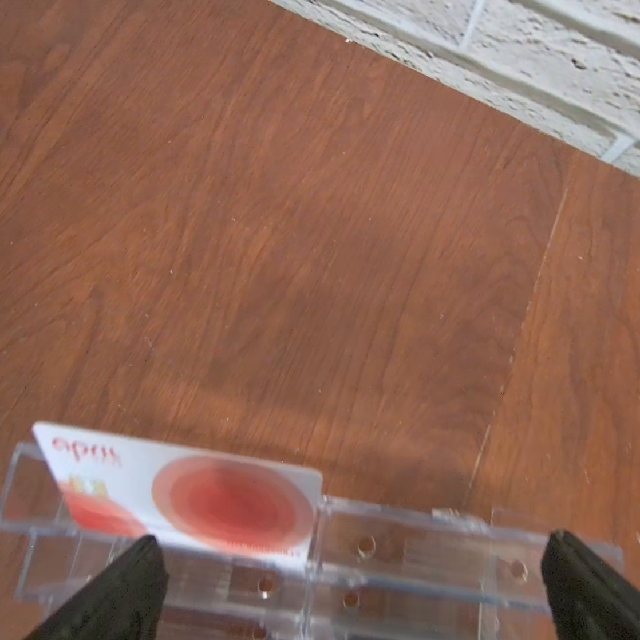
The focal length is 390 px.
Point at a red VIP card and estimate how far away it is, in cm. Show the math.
Location: (206, 499)
Endpoints: (52, 473), (314, 520)
Span in pixels = sqrt((314 - 52)**2 + (520 - 473)**2) = 266 px
Real span ~ 8.5 cm
Depth = focal length * real span / span in pixels = 390 * 8.5 / 266 = 12.5 cm
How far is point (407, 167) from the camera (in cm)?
27.5
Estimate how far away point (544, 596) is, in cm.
15.3
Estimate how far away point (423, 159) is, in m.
0.28
